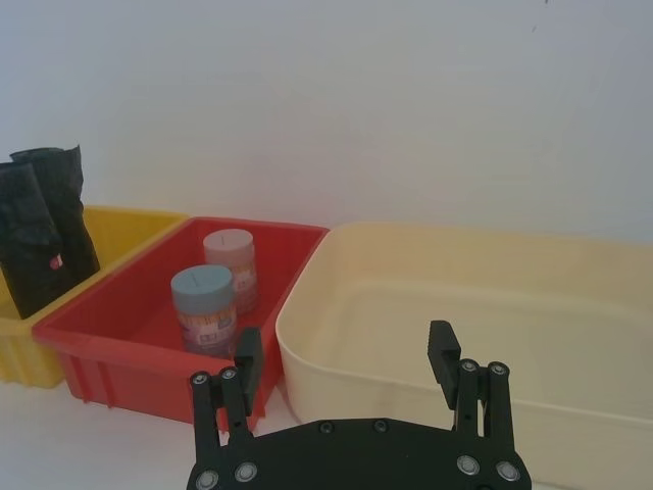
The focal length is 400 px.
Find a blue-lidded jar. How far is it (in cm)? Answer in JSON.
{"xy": [202, 288], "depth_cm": 32.1}
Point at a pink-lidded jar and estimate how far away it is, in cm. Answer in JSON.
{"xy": [228, 247], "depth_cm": 39.3}
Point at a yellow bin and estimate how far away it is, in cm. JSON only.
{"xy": [120, 232], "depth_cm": 52.8}
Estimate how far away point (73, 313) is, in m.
0.326
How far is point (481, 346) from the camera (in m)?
0.381
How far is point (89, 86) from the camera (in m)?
0.544
